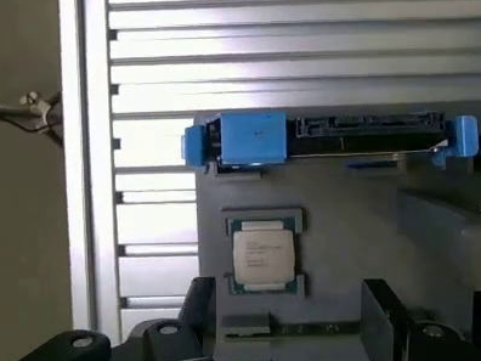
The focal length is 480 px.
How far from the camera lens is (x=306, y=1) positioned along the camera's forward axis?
0.34m

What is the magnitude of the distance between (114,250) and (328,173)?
0.540 feet

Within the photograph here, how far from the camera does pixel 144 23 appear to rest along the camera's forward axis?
340 millimetres

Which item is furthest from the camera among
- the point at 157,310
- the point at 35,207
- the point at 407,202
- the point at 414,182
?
the point at 35,207

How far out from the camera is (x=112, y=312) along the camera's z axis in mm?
358

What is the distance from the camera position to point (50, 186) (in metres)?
1.19

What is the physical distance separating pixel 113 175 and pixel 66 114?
2.18 inches

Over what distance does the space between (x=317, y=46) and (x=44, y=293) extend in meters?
1.09

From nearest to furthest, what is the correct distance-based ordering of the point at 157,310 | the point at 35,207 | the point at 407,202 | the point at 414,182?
the point at 407,202 < the point at 414,182 < the point at 157,310 < the point at 35,207

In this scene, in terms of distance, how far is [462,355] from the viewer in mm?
96

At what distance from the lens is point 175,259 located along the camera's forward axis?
1.158ft

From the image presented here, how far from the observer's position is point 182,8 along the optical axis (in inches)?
13.28

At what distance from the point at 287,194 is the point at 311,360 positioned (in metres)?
0.12

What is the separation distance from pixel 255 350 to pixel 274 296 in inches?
1.68

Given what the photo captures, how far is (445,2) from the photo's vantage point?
1.080ft

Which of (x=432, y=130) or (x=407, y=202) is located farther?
(x=407, y=202)

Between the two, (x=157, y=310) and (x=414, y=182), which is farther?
(x=157, y=310)

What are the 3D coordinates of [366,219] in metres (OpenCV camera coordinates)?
(0.089, 0.027, 0.338)

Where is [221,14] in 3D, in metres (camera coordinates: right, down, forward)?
(-0.013, -0.119, 0.337)

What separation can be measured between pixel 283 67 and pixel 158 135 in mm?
103

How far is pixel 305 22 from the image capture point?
0.34m

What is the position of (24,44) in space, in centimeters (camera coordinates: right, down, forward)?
(-51.8, -32.7, 113.7)

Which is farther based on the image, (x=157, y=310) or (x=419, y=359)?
(x=157, y=310)
